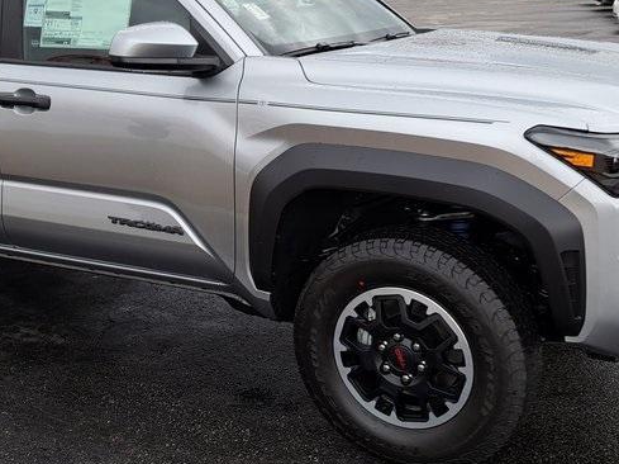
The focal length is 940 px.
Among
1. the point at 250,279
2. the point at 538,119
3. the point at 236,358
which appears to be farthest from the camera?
the point at 236,358

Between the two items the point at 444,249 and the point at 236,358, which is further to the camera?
the point at 236,358

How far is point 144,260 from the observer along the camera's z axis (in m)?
3.79

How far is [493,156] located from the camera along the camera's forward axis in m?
3.05

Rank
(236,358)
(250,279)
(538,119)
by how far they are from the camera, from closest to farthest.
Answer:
1. (538,119)
2. (250,279)
3. (236,358)

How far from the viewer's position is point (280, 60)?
136 inches

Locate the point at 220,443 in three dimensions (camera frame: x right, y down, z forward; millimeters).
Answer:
(-345, 808, 3664)

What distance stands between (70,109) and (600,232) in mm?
2064

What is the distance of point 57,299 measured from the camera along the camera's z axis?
5.21m

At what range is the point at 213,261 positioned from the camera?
3.63 metres

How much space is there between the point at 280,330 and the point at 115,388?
1015 millimetres

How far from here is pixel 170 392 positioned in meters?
4.09

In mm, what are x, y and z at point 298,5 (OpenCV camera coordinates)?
(-51, -985, 4060)

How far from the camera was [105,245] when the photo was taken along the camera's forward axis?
3.84 meters

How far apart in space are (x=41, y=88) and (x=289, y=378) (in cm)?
166

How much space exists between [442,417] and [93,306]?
240cm

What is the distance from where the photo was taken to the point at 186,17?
3.59m

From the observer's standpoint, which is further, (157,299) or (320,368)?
(157,299)

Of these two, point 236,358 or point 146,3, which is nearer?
point 146,3

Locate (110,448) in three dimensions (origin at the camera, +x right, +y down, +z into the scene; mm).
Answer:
(-762, 823, 3607)

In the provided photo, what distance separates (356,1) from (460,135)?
1.70m

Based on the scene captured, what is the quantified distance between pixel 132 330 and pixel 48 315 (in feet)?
1.76

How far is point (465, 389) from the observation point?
128 inches
